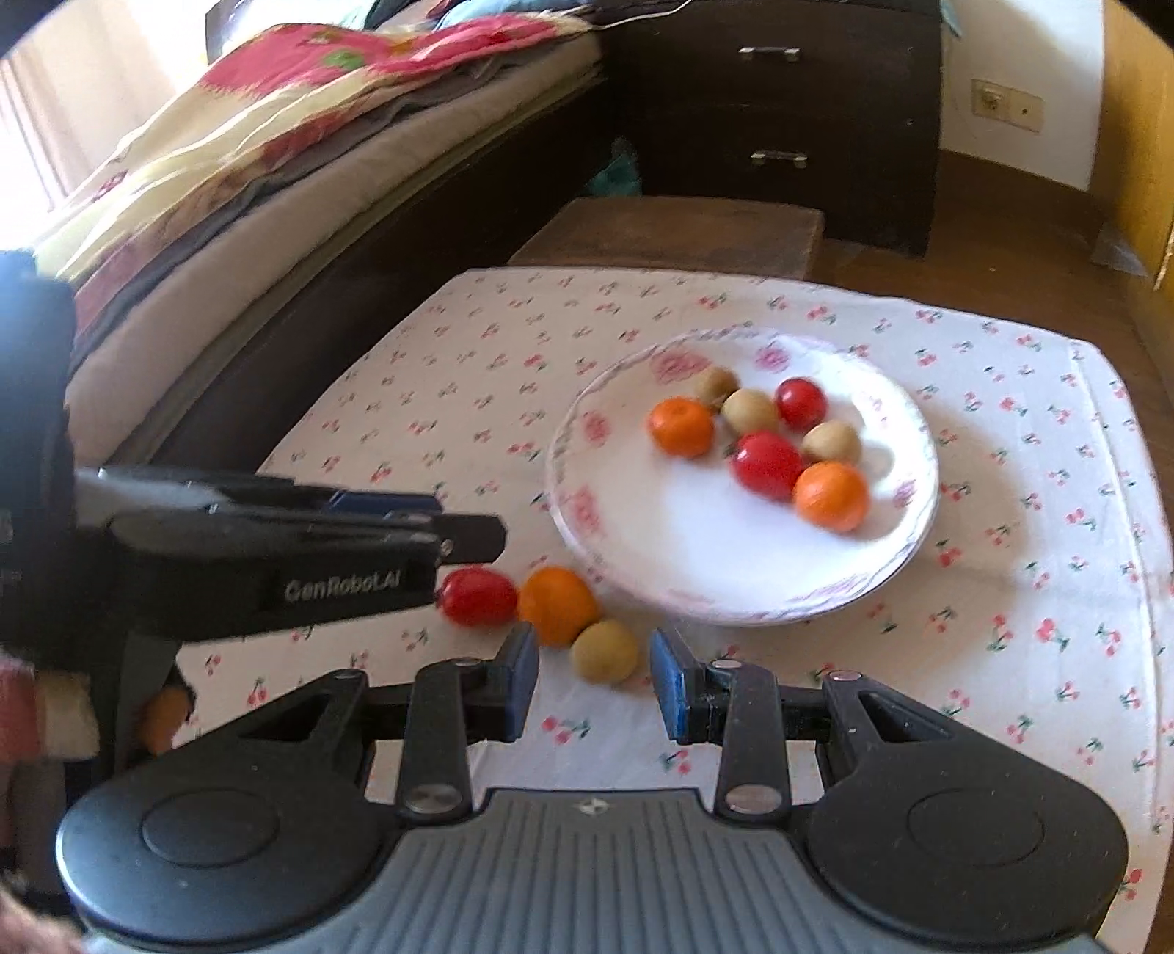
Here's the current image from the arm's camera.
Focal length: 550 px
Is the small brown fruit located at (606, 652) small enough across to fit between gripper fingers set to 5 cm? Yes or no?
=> Yes.
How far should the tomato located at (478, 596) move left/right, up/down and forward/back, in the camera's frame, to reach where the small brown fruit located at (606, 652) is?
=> Right by 5.5 cm, down by 1.7 cm, back by 2.7 cm.
